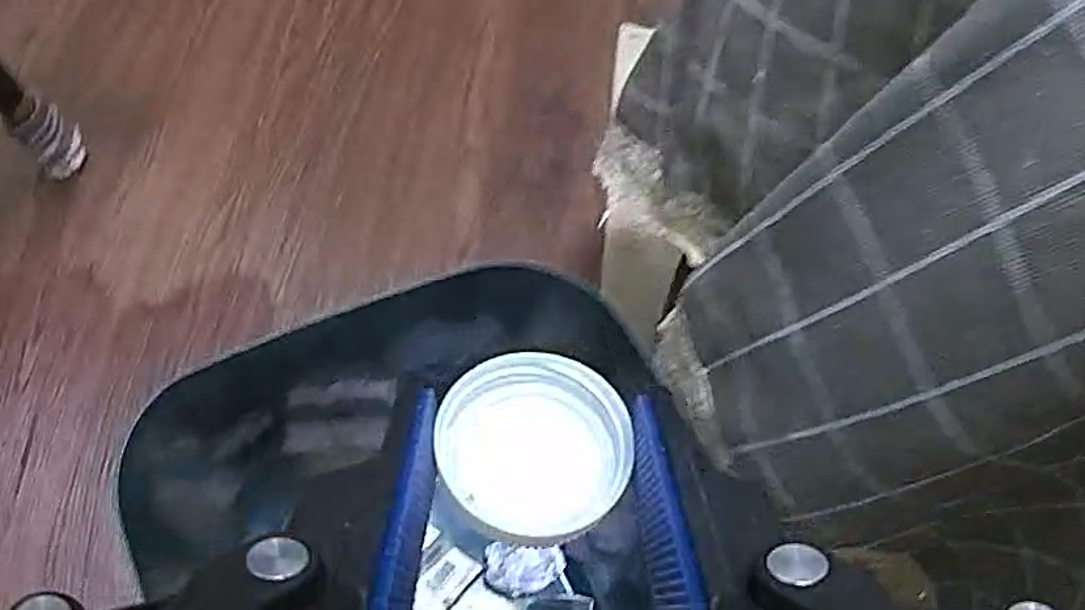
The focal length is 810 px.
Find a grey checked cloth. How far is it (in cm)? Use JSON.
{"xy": [1022, 309], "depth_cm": 16.3}
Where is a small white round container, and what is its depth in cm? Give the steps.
Position in the image: (535, 439)
Endpoints: (533, 352), (533, 545)
Apparent size = 545 - 352 = 193 px
Physical size: about 3.1 cm
Distance from the camera = focal length * physical size / apparent size = 810 * 3.1 / 193 = 13.0 cm
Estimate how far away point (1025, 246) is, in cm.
16.1
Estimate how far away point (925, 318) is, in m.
0.19
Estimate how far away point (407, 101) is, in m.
0.74
